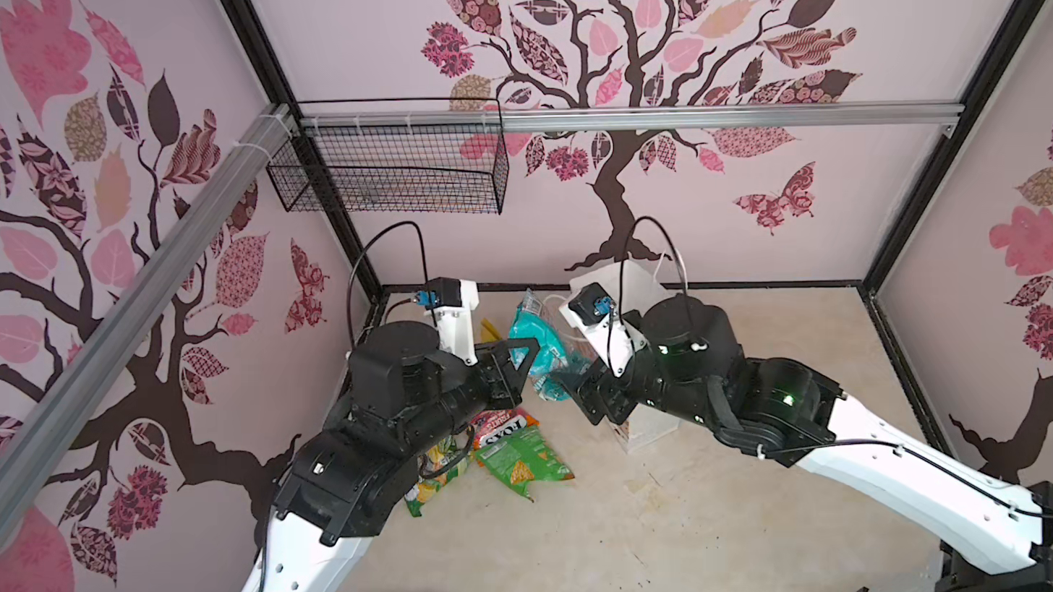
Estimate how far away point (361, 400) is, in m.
0.43
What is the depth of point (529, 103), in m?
0.94
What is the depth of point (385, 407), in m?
0.42
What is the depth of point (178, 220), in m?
0.70
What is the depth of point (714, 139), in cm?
100.8
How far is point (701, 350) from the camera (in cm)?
42.9
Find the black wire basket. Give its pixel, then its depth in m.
(436, 158), 1.092 m
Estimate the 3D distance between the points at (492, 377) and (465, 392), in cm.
3.5
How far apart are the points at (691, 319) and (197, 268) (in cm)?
72.8
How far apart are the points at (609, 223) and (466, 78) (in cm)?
41.0
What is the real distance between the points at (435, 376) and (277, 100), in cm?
72.8
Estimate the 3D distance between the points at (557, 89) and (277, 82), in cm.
46.2
